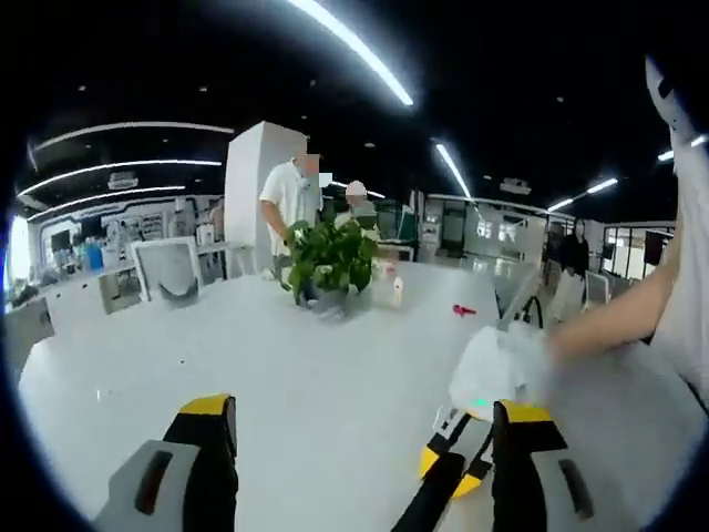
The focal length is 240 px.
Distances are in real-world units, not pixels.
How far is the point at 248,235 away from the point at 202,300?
2.220 metres

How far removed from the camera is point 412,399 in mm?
354

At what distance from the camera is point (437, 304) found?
0.818 m

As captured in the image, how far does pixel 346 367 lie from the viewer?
0.438 meters

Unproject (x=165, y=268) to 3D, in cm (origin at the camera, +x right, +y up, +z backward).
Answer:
(-106.1, 7.8, -89.3)

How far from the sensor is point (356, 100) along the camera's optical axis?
2.167 metres

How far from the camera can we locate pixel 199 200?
356.6 centimetres

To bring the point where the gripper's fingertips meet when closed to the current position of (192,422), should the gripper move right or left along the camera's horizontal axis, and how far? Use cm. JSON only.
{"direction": "left", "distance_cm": 7.0}

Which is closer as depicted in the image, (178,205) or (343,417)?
(343,417)

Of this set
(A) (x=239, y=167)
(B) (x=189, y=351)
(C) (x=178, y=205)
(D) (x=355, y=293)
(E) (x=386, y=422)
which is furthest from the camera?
(C) (x=178, y=205)

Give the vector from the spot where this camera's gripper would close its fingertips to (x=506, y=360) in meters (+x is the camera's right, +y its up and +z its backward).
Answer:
(0.101, -0.004, -0.013)

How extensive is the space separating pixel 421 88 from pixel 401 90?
0.364 metres

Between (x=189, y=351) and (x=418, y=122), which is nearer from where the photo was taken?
(x=189, y=351)

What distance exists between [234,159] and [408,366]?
3.448 metres

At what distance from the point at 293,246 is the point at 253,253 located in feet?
7.382

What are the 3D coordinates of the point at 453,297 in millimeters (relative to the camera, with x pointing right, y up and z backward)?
(352, -57, -905)

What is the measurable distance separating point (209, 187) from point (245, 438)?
501.7 cm

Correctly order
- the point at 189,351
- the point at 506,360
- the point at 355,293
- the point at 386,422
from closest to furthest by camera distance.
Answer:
the point at 506,360
the point at 386,422
the point at 189,351
the point at 355,293

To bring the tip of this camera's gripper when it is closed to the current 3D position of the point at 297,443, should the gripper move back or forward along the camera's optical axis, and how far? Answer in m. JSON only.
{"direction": "forward", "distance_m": 0.125}

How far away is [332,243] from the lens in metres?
0.690

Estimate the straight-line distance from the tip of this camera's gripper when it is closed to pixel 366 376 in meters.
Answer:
0.314

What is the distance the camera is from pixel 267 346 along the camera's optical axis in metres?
0.488

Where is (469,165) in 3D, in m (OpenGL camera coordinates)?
(1.887, 2.174, -3.636)

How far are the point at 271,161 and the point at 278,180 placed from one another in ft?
4.957

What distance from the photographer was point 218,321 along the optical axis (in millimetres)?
571

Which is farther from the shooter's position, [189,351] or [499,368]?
[189,351]

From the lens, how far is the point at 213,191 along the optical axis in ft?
12.181
